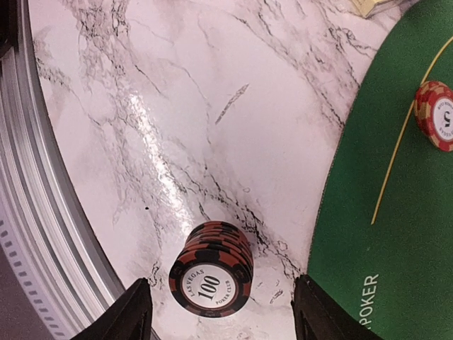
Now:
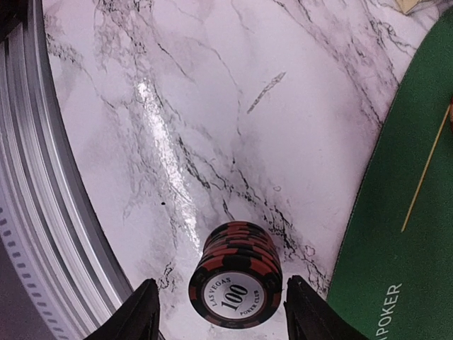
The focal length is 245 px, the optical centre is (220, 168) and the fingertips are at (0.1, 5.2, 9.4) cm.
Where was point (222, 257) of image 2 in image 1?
[195, 251]
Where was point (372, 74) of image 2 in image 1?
[332, 78]
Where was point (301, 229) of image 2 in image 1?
[272, 226]
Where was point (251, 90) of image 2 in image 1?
[218, 102]
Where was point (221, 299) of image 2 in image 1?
[197, 290]
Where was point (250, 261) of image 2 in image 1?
[219, 254]
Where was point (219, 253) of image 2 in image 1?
[193, 248]
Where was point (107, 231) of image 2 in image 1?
[99, 236]
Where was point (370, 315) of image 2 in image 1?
[350, 306]
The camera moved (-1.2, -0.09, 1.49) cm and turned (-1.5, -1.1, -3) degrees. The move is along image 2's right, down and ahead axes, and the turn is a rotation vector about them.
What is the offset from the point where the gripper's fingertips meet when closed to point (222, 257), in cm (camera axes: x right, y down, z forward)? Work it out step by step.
Same point in image 1: (195, 251)
Lens distortion: too large to triangulate
Depth ≈ 9.2 cm
Right of the camera ≈ 0.1 cm
Down from the camera ≈ 3.5 cm
From the fingertips = (right, down, depth) - fingertips = (0.1, 3.5, 9.2) - (0.1, 5.2, 9.4) = (0.0, -1.7, -0.2) cm
Between the fingers? maybe
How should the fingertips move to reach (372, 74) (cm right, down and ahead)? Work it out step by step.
Same point in image 1: (332, 78)
Lens distortion: too large to triangulate
Depth ≈ 10.7 cm
Right of the camera ≈ 8.2 cm
Down from the camera ≈ -5.1 cm
From the fingertips = (right, down, depth) - fingertips = (8.2, -5.1, 10.7) - (0.1, 5.2, 9.4) = (8.1, -10.3, 1.3) cm
Between the fingers? no
